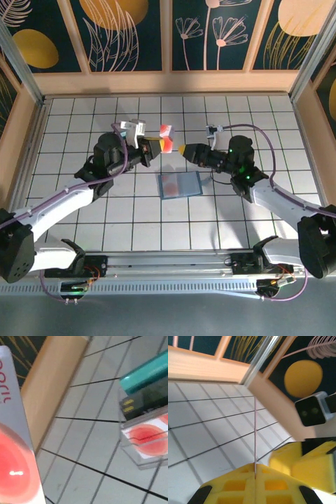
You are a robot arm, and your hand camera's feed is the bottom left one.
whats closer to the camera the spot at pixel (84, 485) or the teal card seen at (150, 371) The teal card seen at (150, 371)
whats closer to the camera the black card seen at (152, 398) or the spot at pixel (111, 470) The black card seen at (152, 398)
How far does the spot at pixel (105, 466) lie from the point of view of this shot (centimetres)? 44.4 centimetres
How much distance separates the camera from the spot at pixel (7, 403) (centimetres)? 10.9 centimetres
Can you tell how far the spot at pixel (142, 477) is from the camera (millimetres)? 369 millimetres
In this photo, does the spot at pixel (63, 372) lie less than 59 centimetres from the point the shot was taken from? No
